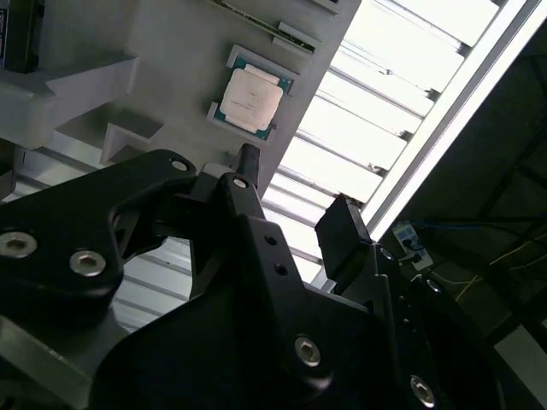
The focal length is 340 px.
Query: Given the cpu @ 251,95 and the point at 461,263, return the one closer to the camera.
Result: the cpu @ 251,95
Query: Give the range difference of the point at 231,130 relative to the point at 67,284. [centimetres]
Result: 22.9 cm
Query: how far is it the point at 231,130 to the cpu @ 251,95
[centimetres]
Result: 3.5 cm
Query: Estimate the distance from the camera to the point at 523,114. [centimetres]
Result: 107.7 cm
Query: In terms of distance to the camera, which is greater: the point at 303,69 or the point at 544,334?
Result: the point at 544,334
